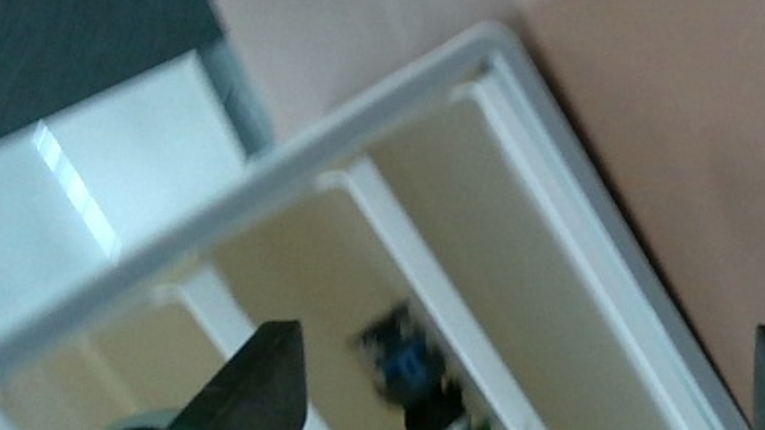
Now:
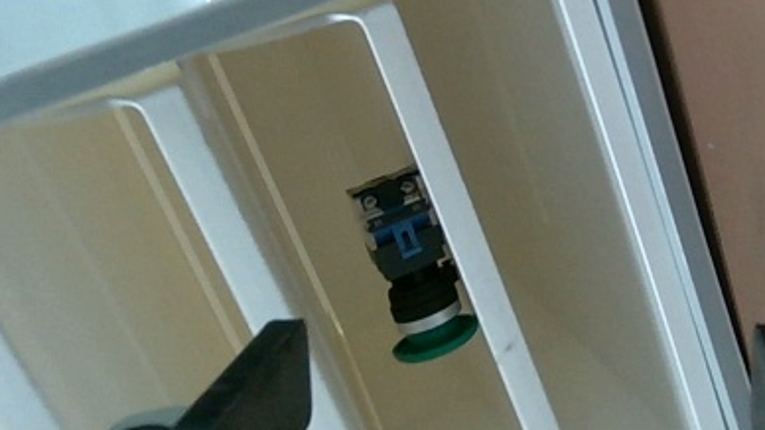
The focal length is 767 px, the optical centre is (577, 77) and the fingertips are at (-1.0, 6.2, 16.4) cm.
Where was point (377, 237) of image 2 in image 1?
[386, 372]
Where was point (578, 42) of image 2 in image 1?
[522, 155]
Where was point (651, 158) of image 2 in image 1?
[604, 234]
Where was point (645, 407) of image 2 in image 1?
out of view
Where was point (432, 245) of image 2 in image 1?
[434, 366]
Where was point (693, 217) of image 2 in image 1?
[652, 278]
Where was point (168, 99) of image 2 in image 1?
[203, 279]
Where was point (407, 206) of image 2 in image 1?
[404, 338]
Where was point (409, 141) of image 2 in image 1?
[404, 271]
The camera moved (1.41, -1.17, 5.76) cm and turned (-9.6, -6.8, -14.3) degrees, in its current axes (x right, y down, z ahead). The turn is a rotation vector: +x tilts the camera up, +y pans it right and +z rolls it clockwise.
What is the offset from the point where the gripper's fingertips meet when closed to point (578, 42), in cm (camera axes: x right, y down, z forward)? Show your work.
Match in image 1: (522, 155)
Lens distortion: small
With the camera's turn undone = (522, 155) rotated by (9.6, 6.8, 14.3) degrees = (611, 23)
Shift in x = 611 - 578 = 33 px
Pixels from centre = 611 - 577 = 34 px
Depth = (focal length * move right - pixels from centre * move ahead) / shift = (767 * 1.41 - 34 * 5.76) / 33 = (1081.47 - 195.84) / 33 = 885.63 / 33 = 26.8 cm
Right of the camera = (x - centre x) * depth / focal length = (578 - 577) * 26.8 / 767 = 0.0 cm
Down from the camera = (y - centre y) * depth / focal length = (42 - 77) * 26.8 / 767 = -1.2 cm
From the fingertips = (right, down, depth) - fingertips = (0.0, -1.2, 26.8) - (-1.0, 6.2, 16.4) = (1.0, -7.4, 10.4) cm
If I closed now, would that point be between the fingertips? no
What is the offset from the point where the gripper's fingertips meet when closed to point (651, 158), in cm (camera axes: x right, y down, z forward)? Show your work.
Match in image 1: (604, 234)
Lens distortion: small
With the camera's turn undone = (604, 234) rotated by (9.6, 6.8, 14.3) degrees = (670, 118)
Shift in y = 118 - 158 = -40 px
Pixels from centre = 118 - 77 = 41 px
Depth = (focal length * move down - pixels from centre * move ahead) / shift = (767 * (-1.17) - 41 * 5.76) / (-40) = (-897.39 - 236.16) / (-40) = -1133.55 / (-40) = 28.3 cm
Right of the camera = (x - centre x) * depth / focal length = (651 - 577) * 28.3 / 767 = 2.7 cm
Down from the camera = (y - centre y) * depth / focal length = (158 - 77) * 28.3 / 767 = 3.0 cm
From the fingertips = (right, down, depth) - fingertips = (2.7, 3.0, 28.3) - (-1.0, 6.2, 16.4) = (3.7, -3.2, 11.9) cm
If I closed now, would that point be between the fingertips? no
